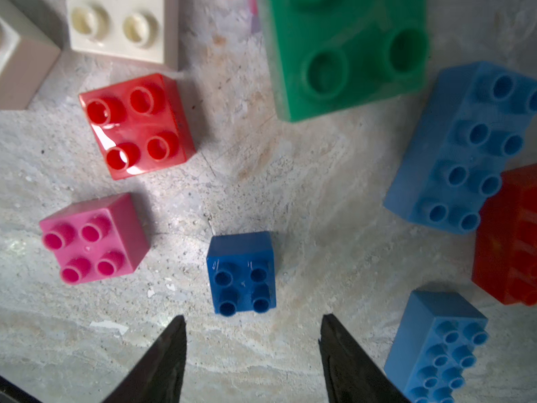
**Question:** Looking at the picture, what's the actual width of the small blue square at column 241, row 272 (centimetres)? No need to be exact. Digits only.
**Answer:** 3

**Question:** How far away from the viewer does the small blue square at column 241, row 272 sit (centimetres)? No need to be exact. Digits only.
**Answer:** 11

